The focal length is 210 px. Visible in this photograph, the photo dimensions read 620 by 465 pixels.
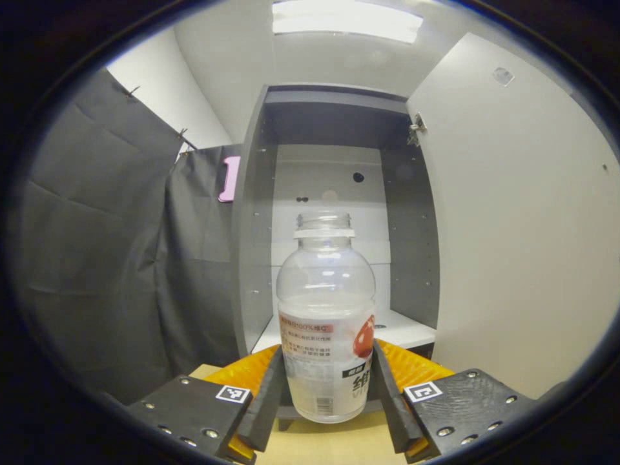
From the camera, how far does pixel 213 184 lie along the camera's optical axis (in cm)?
110.2

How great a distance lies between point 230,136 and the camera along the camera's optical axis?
2.818 metres

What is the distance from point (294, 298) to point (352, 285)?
0.105ft

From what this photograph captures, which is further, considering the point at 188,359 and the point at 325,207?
the point at 188,359

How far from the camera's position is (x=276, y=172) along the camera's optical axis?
0.650 m

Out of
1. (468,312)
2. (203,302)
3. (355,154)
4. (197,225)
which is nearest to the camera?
(468,312)

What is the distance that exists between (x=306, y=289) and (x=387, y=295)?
1.869 feet

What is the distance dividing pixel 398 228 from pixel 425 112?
0.365m

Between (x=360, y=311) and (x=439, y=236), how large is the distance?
325 millimetres

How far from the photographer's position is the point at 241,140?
292.6 centimetres

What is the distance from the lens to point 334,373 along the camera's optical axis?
3.58 inches

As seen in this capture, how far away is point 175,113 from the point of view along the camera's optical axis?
4.388ft

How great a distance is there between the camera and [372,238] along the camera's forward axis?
24.48 inches

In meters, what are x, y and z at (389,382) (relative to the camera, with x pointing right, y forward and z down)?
(0.040, 0.074, 0.089)

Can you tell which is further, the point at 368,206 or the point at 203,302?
the point at 203,302

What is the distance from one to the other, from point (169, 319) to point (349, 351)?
3.617 ft

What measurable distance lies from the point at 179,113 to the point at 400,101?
6.717 feet

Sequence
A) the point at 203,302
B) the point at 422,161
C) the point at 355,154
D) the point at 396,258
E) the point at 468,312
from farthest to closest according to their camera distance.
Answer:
the point at 203,302, the point at 355,154, the point at 396,258, the point at 422,161, the point at 468,312

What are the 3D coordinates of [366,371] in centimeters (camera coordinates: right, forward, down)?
(3.5, 10.1, 10.2)

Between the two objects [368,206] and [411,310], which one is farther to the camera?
[368,206]

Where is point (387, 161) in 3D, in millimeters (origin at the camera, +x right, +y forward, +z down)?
(251, 608, -266)

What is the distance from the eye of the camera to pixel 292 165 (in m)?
0.658

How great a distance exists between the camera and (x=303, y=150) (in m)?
0.672
